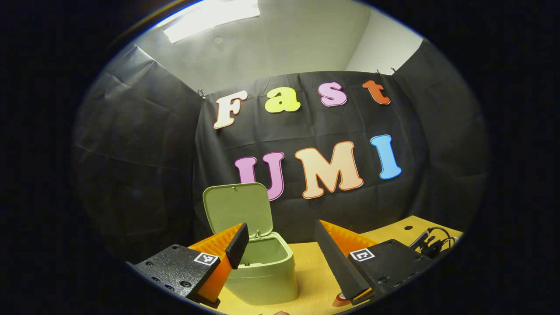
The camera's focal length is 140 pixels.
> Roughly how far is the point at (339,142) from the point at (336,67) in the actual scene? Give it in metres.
Roughly 1.93m in a straight line.
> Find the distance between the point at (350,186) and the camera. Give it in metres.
Somewhere near 0.64m.
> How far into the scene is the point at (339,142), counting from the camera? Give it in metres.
About 0.69m from the camera.
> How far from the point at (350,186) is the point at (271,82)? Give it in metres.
It comes to 0.93m.
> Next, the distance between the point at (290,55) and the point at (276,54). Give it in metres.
About 0.20m, straight-line.
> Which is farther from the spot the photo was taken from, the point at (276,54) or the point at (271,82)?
Looks like the point at (276,54).
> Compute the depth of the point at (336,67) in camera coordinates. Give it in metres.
Roughly 1.65m from the viewpoint.
